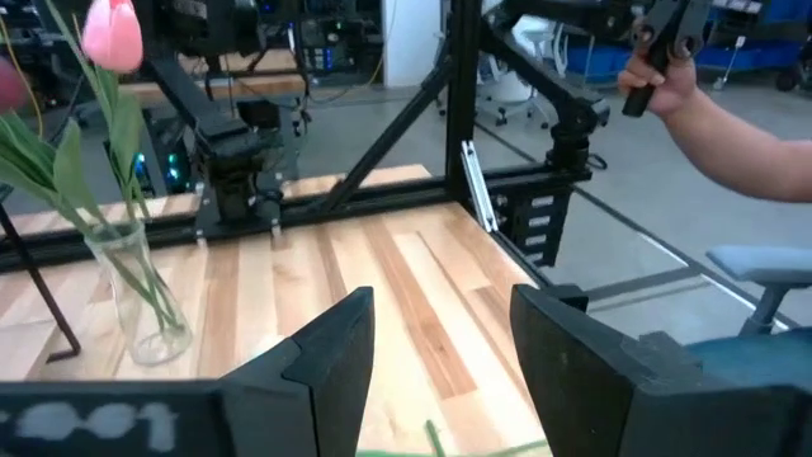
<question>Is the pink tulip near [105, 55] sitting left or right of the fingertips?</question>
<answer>left</answer>
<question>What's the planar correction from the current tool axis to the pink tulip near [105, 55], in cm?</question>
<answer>left: 20.6 centimetres, then up: 7.3 centimetres</answer>
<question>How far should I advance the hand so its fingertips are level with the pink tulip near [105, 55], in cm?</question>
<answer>18.8 centimetres</answer>
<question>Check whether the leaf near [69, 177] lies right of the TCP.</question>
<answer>no</answer>
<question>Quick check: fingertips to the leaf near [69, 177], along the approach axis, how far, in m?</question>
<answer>0.188 metres</answer>
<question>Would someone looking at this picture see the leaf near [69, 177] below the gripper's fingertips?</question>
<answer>no</answer>
